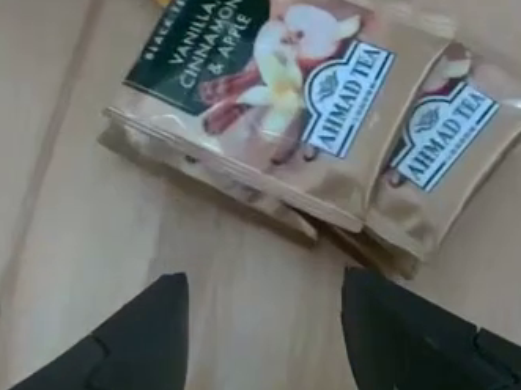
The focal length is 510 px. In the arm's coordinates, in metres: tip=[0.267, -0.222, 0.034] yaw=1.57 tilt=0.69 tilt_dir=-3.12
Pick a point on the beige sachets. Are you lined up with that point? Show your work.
Beige sachets: at (296, 95)
Spot straight below the gripper: (252, 307)
Offset right in the image ≈ 0.012 m
Offset up in the image ≈ 0.050 m
Image right, in the arm's axes = (cos(yaw), sin(yaw)) = (cos(1.57), sin(1.57)) = (0.001, 1.000)
Image up, in the arm's axes = (-sin(yaw), cos(yaw)) = (-1.000, 0.001)
Move = offset right * image right + offset up * image up = 0.012 * (0.001, 1.000) + 0.050 * (-1.000, 0.001) = (-0.050, 0.012) m
Target = tip + move = (0.267, -0.222) + (-0.050, 0.012) = (0.217, -0.210) m
Length of the move = sqrt((-0.050)^2 + 0.012^2) = 0.051 m
Lined up (within 0.02 m)? 0.051 >= 0.02, so no
